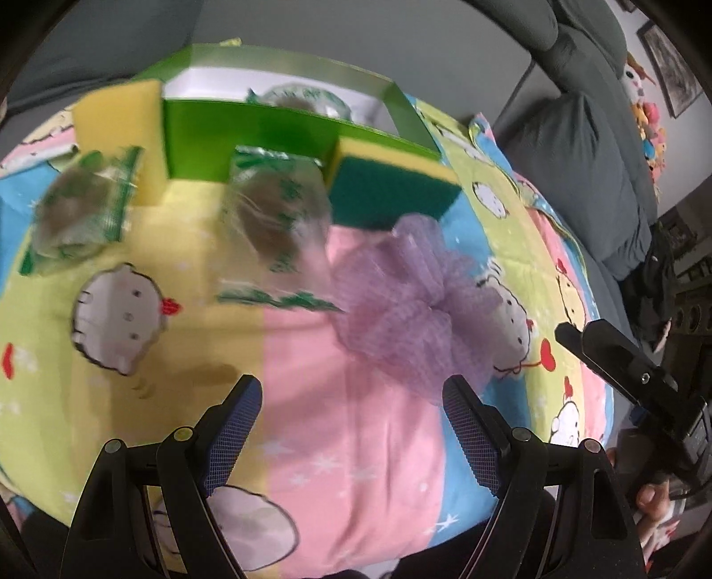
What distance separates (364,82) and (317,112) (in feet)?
0.463

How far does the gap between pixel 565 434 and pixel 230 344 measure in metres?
0.361

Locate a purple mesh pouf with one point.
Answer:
(410, 303)

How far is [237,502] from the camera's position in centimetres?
10.6

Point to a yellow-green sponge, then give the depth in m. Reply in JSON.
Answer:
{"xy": [392, 187], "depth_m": 0.171}

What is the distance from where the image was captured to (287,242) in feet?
0.433

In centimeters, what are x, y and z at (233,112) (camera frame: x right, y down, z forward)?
(-7.6, -12.1, 13.0)

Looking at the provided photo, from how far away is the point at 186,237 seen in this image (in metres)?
0.153

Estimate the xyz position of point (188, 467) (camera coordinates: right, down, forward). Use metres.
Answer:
(-0.044, 0.044, 0.054)

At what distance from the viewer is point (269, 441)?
0.412ft

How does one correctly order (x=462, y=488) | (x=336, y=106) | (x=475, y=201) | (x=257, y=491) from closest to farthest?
(x=257, y=491), (x=462, y=488), (x=336, y=106), (x=475, y=201)

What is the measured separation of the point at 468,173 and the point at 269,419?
1.336 feet

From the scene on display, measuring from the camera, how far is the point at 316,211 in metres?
0.137

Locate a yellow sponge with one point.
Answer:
(118, 118)

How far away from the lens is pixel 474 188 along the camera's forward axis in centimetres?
34.0

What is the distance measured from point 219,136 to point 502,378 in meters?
0.288

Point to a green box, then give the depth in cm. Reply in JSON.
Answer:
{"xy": [249, 134], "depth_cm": 14.7}

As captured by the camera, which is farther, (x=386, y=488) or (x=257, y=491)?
(x=386, y=488)

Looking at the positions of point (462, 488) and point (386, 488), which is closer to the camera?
point (386, 488)

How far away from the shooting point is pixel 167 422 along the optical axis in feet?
0.353

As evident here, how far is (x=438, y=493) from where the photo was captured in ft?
0.488
